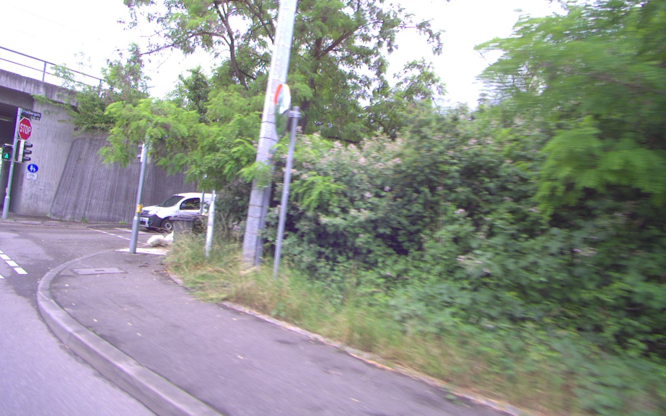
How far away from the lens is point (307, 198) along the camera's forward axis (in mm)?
6689

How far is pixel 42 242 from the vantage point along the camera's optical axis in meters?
9.52

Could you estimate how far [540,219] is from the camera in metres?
5.00

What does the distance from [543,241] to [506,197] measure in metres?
0.87

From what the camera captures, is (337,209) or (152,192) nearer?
(337,209)

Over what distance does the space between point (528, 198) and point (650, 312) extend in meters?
1.94

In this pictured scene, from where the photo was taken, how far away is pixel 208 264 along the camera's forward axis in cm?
719

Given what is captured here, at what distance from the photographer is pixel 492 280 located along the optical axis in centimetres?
496

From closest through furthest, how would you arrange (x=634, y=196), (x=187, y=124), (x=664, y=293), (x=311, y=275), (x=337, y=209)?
(x=664, y=293)
(x=634, y=196)
(x=337, y=209)
(x=311, y=275)
(x=187, y=124)

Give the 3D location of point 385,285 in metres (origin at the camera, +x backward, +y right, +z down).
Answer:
(-5.81, 0.84, 1.20)

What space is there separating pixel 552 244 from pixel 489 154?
1504mm

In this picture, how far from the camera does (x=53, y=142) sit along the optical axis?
17.8 meters

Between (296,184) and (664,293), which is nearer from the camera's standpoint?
(664,293)

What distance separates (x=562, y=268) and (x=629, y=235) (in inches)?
33.2

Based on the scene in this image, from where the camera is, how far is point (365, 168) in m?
6.37

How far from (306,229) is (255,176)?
1.42m

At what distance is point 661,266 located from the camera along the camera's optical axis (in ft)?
13.5

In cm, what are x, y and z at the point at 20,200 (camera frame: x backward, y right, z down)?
(-1737, -1506, -33)

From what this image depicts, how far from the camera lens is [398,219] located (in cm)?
569

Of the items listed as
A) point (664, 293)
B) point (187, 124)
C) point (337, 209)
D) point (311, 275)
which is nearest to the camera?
point (664, 293)

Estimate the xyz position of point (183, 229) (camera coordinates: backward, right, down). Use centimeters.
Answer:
(-879, -364, 52)

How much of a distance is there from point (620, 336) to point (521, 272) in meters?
1.59

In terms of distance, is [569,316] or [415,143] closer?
[569,316]
